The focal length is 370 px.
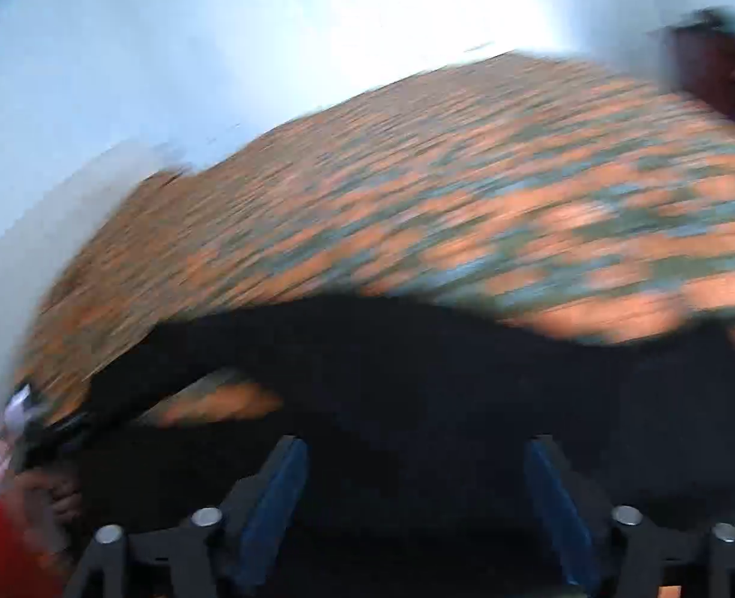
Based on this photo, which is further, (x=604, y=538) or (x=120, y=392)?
(x=120, y=392)

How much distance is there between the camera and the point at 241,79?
1.959 m

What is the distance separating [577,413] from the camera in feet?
0.526

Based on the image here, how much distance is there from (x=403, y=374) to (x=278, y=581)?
153 mm

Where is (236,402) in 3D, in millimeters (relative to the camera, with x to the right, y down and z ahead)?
(-114, 84, 294)

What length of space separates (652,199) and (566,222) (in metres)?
0.090

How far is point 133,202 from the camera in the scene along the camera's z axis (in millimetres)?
1323

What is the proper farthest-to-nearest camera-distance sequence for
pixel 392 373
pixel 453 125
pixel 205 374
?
pixel 453 125
pixel 205 374
pixel 392 373

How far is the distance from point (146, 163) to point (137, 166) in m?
0.076

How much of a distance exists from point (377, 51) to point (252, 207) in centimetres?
171.2

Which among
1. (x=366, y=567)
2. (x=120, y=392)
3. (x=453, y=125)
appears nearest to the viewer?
(x=366, y=567)

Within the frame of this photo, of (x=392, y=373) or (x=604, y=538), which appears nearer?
(x=604, y=538)

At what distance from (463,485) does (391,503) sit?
40 millimetres

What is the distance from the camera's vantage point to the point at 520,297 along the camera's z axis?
23.3 cm

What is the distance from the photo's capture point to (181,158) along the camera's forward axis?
2.140 metres

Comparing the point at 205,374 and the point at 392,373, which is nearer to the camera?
the point at 392,373

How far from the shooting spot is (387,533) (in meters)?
0.162

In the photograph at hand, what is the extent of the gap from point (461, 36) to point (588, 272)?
2.179m

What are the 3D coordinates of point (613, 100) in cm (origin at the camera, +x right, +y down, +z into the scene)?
(36.2, -32.6, 42.1)

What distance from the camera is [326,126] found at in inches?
41.10

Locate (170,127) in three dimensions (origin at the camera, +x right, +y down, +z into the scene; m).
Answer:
(-1.351, -1.184, 2.053)

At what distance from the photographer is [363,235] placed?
0.400m

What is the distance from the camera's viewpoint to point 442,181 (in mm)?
419
